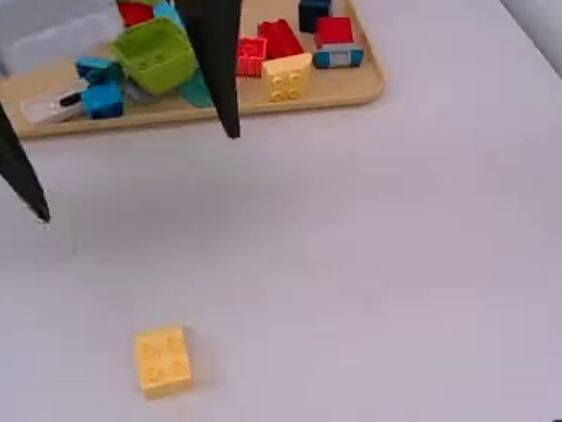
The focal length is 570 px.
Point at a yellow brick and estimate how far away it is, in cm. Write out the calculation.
Position in the image: (163, 370)
Endpoints: (156, 329), (168, 393)
Span in the image = sqrt((168 - 156)^2 + (393 - 329)^2) = 65 px
Real span: about 4.2 cm
Distance from the camera = focal length * real span / span in the image = 570 * 4.2 / 65 = 36.8 cm
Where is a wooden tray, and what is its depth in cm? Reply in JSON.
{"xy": [341, 85], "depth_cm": 54.6}
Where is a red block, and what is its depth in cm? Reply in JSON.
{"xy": [250, 49], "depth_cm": 54.0}
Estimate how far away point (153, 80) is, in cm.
49.6
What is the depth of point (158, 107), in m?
0.520
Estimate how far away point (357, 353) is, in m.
0.386
